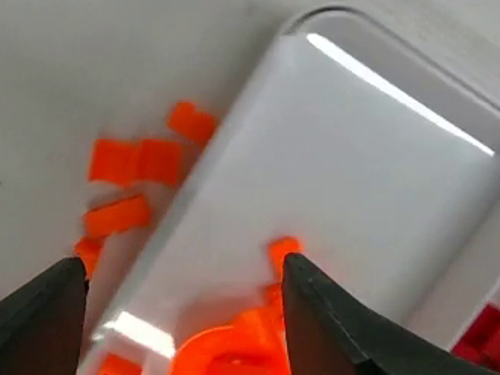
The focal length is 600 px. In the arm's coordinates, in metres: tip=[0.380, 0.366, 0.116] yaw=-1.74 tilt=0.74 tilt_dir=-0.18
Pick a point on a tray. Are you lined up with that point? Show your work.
Tray: at (352, 150)
Where the gripper would land, going straight down: (189, 216)
Offset right in the image: about 0.061 m
Offset up in the image: about 0.024 m
Image right, in the arm's axes = (cos(yaw), sin(yaw)) = (cos(-1.74), sin(-1.74)) = (-0.168, -0.986)
Image up, in the arm's axes = (-sin(yaw), cos(yaw)) = (0.986, -0.168)
Move = offset right * image right + offset up * image up = 0.061 * (-0.168, -0.986) + 0.024 * (0.986, -0.168) = (0.013, -0.064) m
Target = tip + move = (0.380, 0.366) + (0.013, -0.064) = (0.393, 0.302) m
Distance to move = sqrt(0.013^2 + (-0.064)^2) = 0.065 m
Lined up (within 0.02 m)? 0.065 >= 0.02, so no
